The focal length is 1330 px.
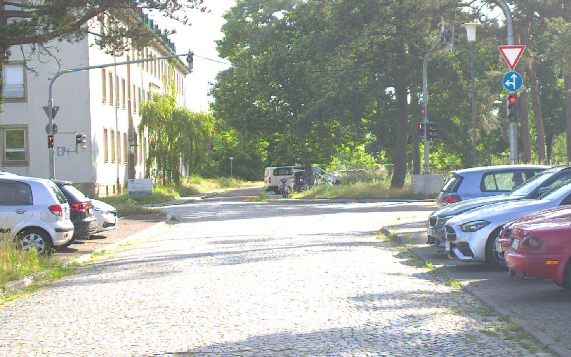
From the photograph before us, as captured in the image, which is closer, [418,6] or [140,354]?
[140,354]

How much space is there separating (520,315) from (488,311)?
2.85 feet

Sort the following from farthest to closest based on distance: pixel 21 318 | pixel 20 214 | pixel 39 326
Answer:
pixel 20 214
pixel 21 318
pixel 39 326

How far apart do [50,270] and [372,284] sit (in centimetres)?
586

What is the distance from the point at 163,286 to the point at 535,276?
512cm

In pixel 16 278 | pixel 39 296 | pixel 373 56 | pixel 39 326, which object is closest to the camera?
pixel 39 326

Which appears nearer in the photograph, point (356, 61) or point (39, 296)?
point (39, 296)

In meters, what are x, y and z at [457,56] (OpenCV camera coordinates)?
(8.32, -5.88, 64.33)

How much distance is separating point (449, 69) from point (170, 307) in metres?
50.4

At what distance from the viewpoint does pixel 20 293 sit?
17826 mm

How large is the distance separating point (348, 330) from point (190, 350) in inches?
74.7

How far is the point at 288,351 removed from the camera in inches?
436

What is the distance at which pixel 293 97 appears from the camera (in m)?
78.7

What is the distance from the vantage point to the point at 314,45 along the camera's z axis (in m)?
79.3

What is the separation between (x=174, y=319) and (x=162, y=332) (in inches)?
33.1

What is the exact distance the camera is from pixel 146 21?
46366 mm

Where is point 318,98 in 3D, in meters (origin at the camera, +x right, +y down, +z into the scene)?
(1.95, -4.73, 78.91)

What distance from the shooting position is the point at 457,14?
61359mm

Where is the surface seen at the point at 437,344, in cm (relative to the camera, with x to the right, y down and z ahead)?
(129, 140, 1126)

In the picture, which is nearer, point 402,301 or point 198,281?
point 402,301

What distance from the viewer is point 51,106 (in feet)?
239

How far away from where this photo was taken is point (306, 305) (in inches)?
571

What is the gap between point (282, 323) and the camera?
12.9 m
